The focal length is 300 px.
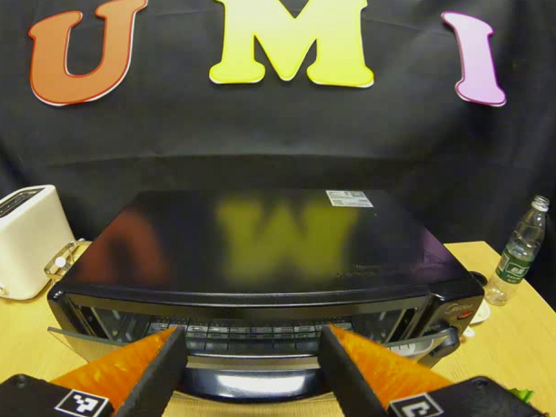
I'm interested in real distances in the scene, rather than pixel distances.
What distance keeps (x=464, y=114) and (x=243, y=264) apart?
63.3 cm

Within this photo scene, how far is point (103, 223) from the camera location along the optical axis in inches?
22.28

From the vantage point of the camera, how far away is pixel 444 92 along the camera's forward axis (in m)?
0.513

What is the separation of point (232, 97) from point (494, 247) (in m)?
0.854

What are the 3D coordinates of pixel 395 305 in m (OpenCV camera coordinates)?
(0.074, 0.068, 0.161)

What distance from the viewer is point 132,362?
0.318 feet

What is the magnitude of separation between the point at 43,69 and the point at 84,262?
0.601 meters

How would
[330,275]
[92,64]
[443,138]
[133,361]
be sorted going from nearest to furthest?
[133,361], [330,275], [92,64], [443,138]

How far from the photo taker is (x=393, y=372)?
93mm

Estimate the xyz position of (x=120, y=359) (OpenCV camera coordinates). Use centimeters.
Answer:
(-6.8, 7.5, 9.7)

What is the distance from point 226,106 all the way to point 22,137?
497 millimetres

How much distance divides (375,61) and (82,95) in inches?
24.08

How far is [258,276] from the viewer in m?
0.177

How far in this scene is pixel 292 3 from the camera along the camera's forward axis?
455 mm

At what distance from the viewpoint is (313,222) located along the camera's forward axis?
9.91 inches

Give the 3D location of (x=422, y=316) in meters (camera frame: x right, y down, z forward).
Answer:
(0.102, 0.083, 0.170)

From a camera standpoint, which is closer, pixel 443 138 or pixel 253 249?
pixel 253 249

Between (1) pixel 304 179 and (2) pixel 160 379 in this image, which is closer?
(2) pixel 160 379

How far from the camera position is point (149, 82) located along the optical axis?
480 mm

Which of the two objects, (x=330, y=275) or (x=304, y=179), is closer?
(x=330, y=275)

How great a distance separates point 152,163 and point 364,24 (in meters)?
0.552

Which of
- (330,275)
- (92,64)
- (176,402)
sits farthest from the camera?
(92,64)

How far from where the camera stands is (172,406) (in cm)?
22.1
